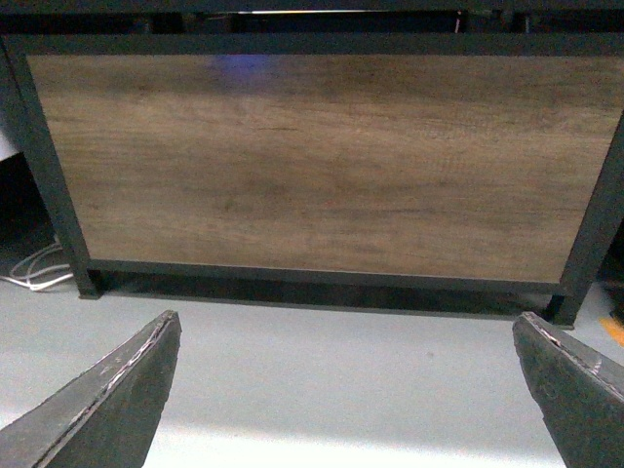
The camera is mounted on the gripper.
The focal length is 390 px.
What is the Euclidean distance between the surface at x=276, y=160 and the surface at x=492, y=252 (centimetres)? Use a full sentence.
The straight-line distance between the surface at x=276, y=160 and the surface at x=492, y=252 is 43.2cm.

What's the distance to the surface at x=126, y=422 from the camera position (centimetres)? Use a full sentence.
The range from the camera to the surface at x=126, y=422 is 7.6cm.

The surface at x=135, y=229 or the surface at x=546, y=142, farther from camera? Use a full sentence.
Between the surface at x=135, y=229 and the surface at x=546, y=142, the more distant from the lens is the surface at x=135, y=229.

